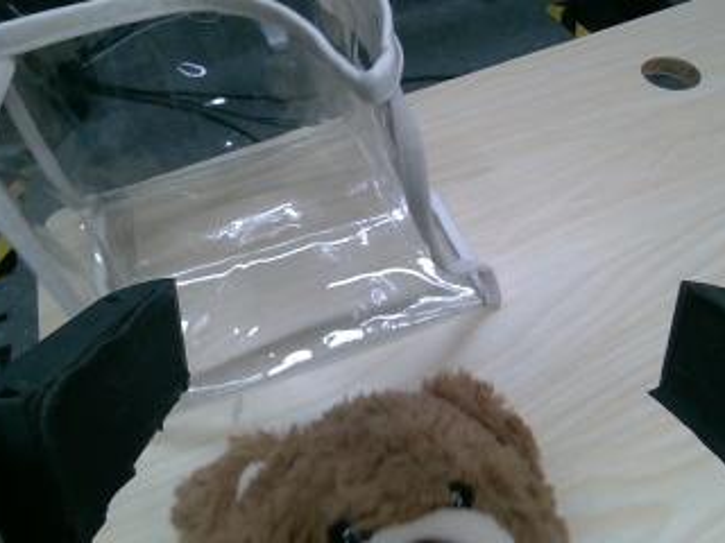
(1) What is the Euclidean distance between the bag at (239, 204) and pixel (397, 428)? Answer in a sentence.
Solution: The bag at (239, 204) and pixel (397, 428) sit about 0.255 metres from each other.
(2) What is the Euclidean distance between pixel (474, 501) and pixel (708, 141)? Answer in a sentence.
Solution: Pixel (474, 501) and pixel (708, 141) sit about 0.369 metres from each other.
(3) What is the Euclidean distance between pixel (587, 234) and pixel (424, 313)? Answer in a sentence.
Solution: Pixel (587, 234) and pixel (424, 313) sit about 0.133 metres from each other.
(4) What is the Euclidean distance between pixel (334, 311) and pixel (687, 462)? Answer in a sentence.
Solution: Pixel (334, 311) and pixel (687, 462) sit about 0.218 metres from each other.
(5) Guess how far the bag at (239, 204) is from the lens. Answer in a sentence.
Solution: The estimated depth of the bag at (239, 204) from the camera is 0.386 metres.
